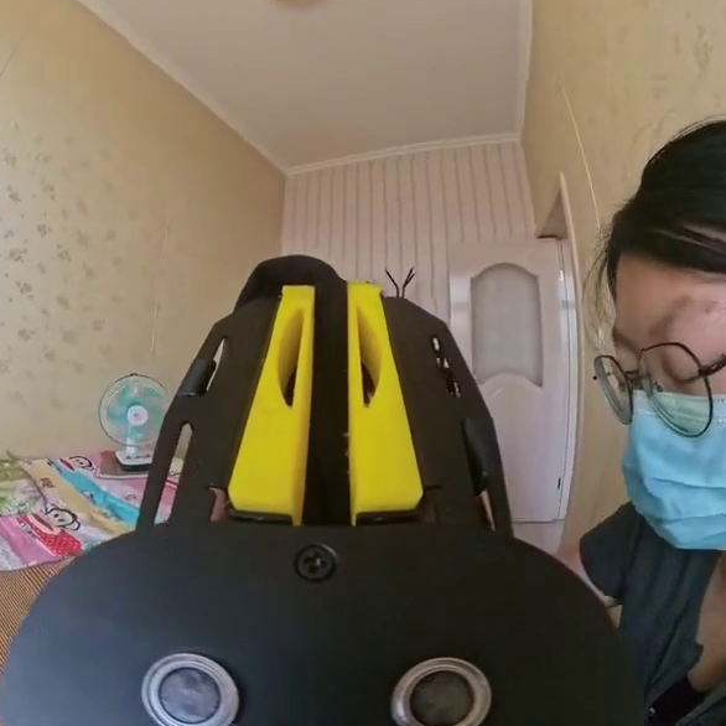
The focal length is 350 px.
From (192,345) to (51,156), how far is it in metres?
1.579

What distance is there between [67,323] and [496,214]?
3262mm

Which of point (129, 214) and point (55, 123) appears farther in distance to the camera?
point (129, 214)

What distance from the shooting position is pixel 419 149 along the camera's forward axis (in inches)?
116.75

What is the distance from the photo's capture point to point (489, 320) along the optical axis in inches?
110.12

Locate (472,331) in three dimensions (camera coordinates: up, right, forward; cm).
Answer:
(23.9, 90.8, 283.0)

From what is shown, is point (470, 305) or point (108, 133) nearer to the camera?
point (108, 133)

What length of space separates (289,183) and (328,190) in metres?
0.484

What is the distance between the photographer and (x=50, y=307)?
1.326 metres

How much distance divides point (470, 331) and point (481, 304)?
24.5cm

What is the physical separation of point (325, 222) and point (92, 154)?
2.181 meters

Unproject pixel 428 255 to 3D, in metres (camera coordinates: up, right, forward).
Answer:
(0.915, 0.580, 2.930)

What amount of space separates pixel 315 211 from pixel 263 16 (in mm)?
1903

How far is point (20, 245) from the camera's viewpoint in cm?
111.2

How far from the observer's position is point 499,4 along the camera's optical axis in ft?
4.457

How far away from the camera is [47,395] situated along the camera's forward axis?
4.421 ft

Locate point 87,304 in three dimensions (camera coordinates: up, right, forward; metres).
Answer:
(0.257, -1.513, 1.538)

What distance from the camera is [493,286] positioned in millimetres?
2783

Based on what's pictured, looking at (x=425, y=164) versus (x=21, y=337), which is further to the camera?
(x=425, y=164)

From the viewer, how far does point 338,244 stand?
123.71 inches

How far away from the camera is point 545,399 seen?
8.805ft
